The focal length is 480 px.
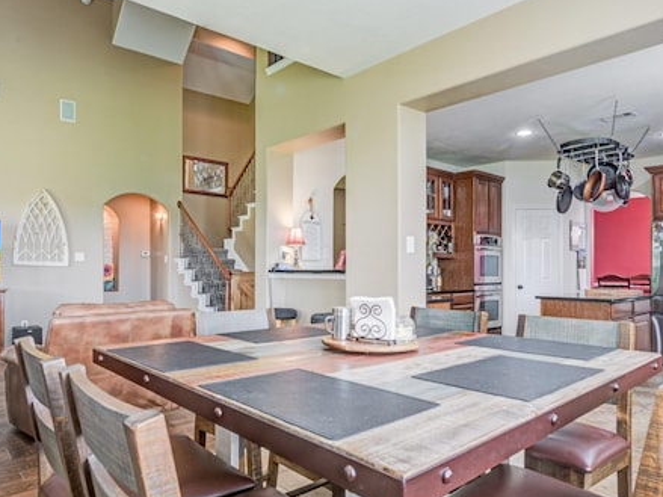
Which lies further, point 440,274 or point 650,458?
point 440,274

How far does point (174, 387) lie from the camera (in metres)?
1.31

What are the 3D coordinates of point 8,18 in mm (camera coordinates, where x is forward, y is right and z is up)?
(6400, -4396, 3111)

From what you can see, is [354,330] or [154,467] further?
[354,330]

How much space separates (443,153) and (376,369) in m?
6.21

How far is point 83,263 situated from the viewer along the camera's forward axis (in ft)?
22.5

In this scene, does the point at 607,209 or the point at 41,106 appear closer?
the point at 607,209

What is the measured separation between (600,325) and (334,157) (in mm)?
4119

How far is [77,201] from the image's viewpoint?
271 inches

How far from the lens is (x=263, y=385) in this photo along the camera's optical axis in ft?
4.10

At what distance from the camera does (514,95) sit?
15.6 feet

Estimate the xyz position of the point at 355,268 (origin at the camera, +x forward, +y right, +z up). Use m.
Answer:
(4.17, 0.21, -0.18)

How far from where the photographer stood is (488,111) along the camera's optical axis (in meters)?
5.22

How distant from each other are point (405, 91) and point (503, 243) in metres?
4.58

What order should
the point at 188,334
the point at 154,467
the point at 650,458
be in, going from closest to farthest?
the point at 154,467
the point at 650,458
the point at 188,334

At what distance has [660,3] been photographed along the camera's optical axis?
8.42 ft

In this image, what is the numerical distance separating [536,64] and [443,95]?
0.71 meters

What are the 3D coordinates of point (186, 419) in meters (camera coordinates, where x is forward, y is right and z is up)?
(3.40, -1.07, -1.26)

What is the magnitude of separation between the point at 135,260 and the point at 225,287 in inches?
127

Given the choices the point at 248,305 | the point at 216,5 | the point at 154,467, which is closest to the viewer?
the point at 154,467

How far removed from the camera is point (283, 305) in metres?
5.65

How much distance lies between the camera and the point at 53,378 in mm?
1022

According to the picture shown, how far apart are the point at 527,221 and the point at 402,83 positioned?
4718 millimetres
